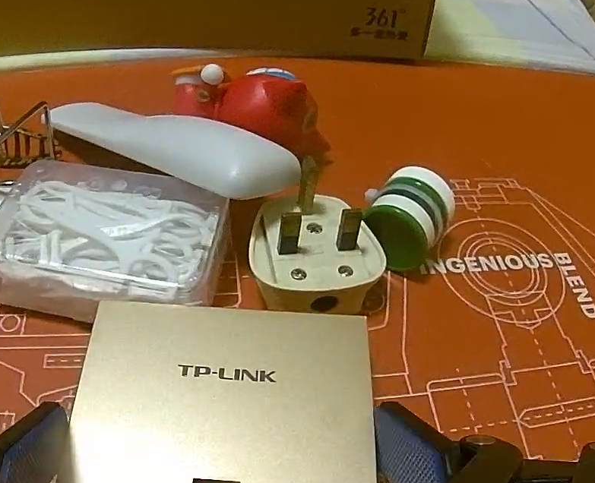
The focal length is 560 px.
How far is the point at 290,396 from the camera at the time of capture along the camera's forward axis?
138mm

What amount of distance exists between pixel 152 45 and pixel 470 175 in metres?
0.21

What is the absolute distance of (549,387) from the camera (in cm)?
19.2

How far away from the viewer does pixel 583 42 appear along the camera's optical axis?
43.0cm

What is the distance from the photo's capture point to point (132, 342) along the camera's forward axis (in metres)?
0.14

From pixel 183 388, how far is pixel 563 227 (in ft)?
0.67

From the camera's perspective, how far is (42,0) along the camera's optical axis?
303 millimetres

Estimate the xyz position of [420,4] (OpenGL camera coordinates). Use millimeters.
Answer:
(79, 146, -325)

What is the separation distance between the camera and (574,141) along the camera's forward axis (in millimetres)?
315

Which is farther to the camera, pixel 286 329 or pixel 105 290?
pixel 105 290

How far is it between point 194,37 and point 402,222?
20.3cm

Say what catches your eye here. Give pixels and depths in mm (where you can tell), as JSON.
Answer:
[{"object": "white plug", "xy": [314, 258], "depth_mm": 200}, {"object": "TP-LINK panel", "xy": [223, 418], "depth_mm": 131}, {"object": "orange table", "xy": [564, 175], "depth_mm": 289}, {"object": "clear floss box", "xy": [109, 243]}]

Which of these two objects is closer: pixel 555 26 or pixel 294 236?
pixel 294 236

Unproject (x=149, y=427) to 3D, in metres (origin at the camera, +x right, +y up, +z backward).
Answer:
(-0.035, -0.044, -0.127)

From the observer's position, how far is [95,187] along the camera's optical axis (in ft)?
0.67

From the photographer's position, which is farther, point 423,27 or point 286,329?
point 423,27

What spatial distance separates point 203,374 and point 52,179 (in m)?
0.11

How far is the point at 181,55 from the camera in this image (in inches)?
13.37
